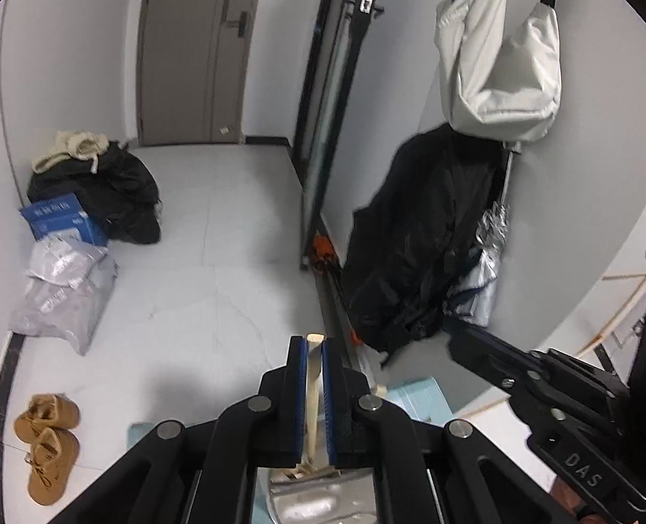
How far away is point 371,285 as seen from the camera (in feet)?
1.661

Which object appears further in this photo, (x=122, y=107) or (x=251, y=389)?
(x=122, y=107)

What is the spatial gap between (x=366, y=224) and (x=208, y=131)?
198.3 centimetres

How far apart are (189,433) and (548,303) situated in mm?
460

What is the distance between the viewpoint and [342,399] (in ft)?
0.256

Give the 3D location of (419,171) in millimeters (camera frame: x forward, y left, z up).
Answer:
(437, -156, 147)

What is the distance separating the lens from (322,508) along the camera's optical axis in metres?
0.233

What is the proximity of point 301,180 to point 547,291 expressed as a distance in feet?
5.284

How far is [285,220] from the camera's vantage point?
1425 millimetres

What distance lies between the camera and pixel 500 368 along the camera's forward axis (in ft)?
0.359

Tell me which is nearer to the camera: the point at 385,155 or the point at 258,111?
the point at 385,155

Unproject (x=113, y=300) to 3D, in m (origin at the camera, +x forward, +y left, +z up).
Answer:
(0.847, 0.758, -0.130)

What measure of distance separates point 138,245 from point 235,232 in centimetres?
45.3

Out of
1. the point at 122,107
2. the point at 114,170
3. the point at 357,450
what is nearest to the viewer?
the point at 357,450

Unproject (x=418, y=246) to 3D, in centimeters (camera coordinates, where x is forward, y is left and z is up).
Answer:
(41.1, -14.0, 2.4)

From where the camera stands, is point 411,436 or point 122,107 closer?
point 411,436

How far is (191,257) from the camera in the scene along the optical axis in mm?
1103

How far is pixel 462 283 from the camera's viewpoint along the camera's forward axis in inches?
16.37

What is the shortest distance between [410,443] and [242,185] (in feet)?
5.651

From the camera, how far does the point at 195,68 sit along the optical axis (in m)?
1.635

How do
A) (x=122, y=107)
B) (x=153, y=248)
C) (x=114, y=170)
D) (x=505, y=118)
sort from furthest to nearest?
(x=122, y=107) → (x=153, y=248) → (x=114, y=170) → (x=505, y=118)

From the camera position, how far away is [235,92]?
185.9cm

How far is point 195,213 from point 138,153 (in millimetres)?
1081
